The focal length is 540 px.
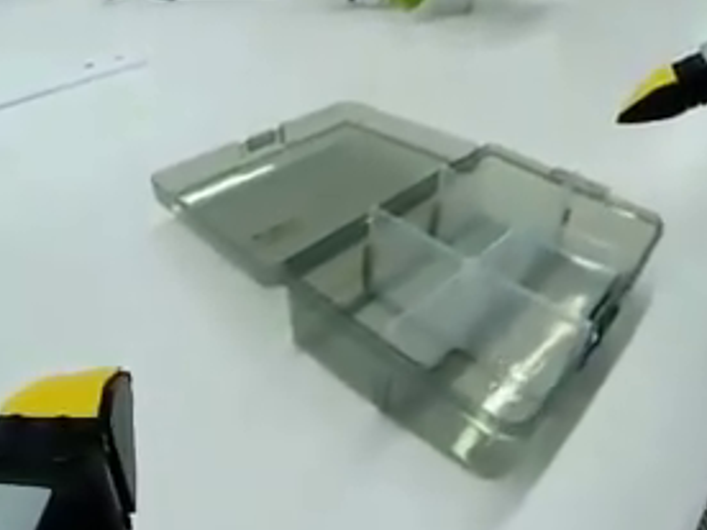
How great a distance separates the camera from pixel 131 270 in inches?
10.86

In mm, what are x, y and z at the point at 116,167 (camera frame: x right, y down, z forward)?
(-168, -59, 350)

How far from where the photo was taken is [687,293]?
0.897ft

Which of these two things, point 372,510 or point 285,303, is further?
point 285,303

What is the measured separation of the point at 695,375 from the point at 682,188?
19.8 cm

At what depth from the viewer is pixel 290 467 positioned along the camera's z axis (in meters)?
0.200

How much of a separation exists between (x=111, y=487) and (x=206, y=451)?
0.126 meters

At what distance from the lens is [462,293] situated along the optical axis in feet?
0.745

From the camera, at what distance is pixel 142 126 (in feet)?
1.300

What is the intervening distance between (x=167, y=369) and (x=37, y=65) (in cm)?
44.2

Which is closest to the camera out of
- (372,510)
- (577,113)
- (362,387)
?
(372,510)

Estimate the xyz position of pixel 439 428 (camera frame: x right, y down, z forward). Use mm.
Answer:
(33, 68, 213)

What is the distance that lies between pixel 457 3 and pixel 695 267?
55.2 cm

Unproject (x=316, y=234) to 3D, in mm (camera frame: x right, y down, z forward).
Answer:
(-18, -15, 263)

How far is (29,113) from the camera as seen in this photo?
1.315ft

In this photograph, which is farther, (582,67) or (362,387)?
(582,67)

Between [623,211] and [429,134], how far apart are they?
0.134 m

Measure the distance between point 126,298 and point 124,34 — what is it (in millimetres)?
447

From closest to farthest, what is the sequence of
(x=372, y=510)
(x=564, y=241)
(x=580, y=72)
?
(x=372, y=510)
(x=564, y=241)
(x=580, y=72)

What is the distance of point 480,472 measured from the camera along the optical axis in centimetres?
19.9

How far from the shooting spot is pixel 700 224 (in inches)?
12.80

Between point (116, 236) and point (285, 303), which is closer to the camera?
point (285, 303)

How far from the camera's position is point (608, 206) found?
26.4cm
